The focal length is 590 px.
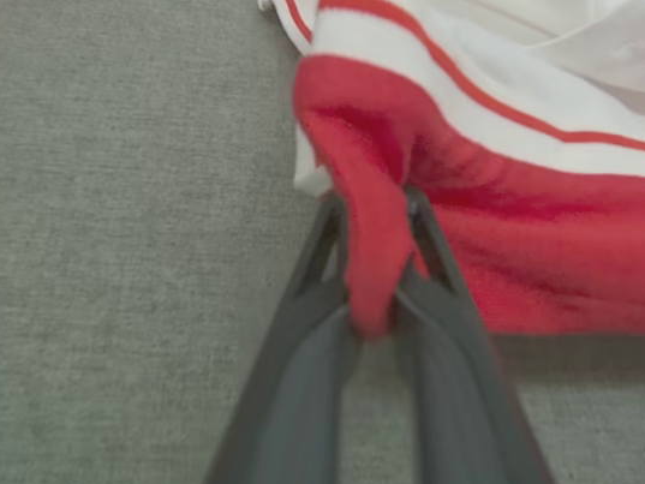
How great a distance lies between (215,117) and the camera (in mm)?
185

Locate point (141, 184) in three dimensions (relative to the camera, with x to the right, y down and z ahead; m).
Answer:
(-0.050, -0.016, 0.170)

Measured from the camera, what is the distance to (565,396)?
14.4cm

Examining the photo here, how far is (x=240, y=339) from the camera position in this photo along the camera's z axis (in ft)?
0.483

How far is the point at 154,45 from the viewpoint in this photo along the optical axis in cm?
20.5

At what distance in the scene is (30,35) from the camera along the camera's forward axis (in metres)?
0.203

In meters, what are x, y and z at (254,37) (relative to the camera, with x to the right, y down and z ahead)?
(-0.024, -0.074, 0.210)

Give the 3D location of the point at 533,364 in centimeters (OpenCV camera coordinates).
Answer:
(5.3, 3.1, 14.7)

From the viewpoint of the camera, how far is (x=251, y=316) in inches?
5.92

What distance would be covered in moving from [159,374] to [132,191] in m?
0.053

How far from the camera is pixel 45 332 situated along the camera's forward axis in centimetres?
14.6

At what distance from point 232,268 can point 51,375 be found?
4.6 cm

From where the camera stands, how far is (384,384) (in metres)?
0.142

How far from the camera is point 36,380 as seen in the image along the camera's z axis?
0.140 metres
